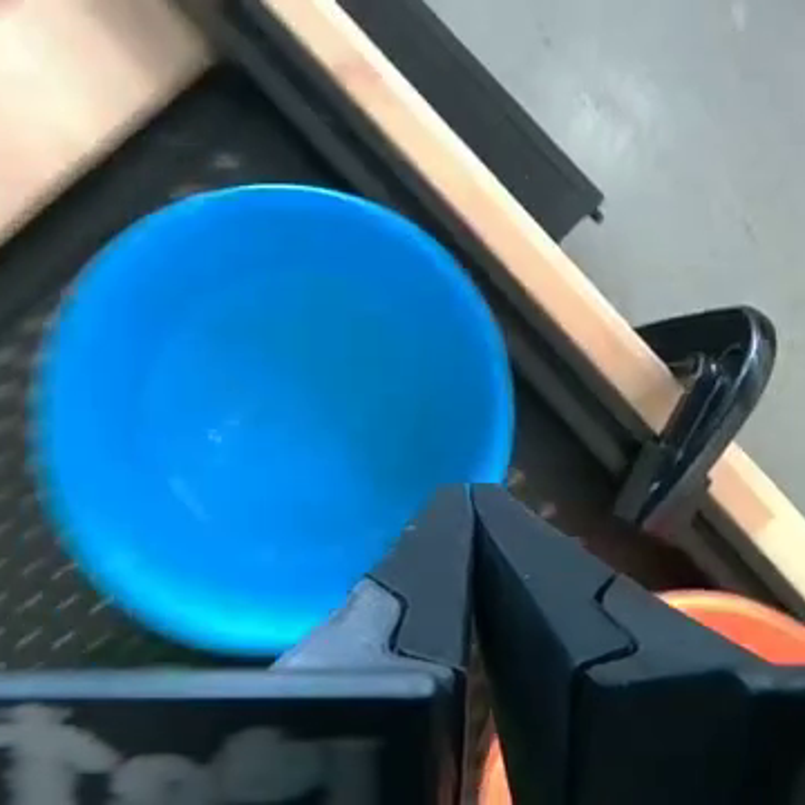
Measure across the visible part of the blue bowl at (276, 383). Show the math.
Real size ≈ 12.3 cm
Edges: (69, 549), (443, 250)
Size in the image = sqrt((443 - 69)^2 + (549 - 250)^2) = 479 px
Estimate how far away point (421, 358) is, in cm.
20.3
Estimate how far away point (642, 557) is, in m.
0.251
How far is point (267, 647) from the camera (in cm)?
18.9
